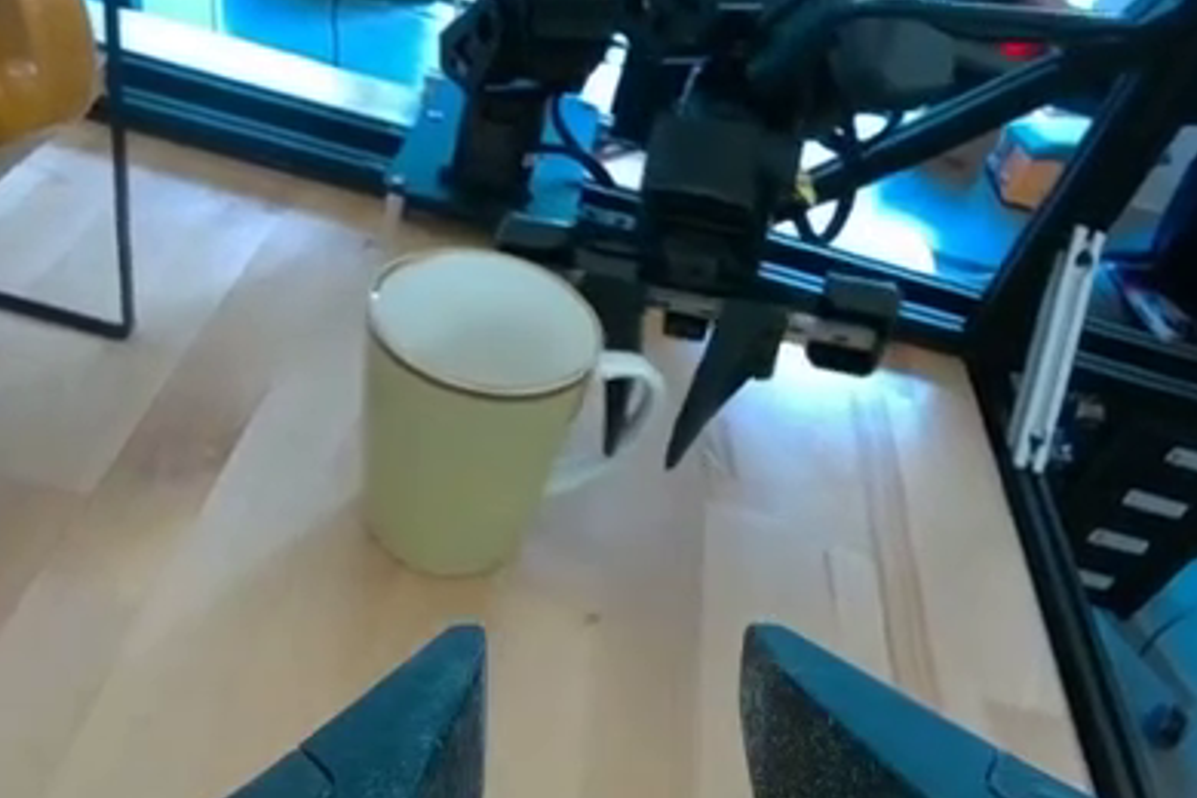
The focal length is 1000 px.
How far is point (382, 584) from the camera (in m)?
0.45
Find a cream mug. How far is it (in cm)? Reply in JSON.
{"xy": [486, 339], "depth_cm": 37.9}
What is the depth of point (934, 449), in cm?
62.0
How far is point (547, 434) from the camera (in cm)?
39.1
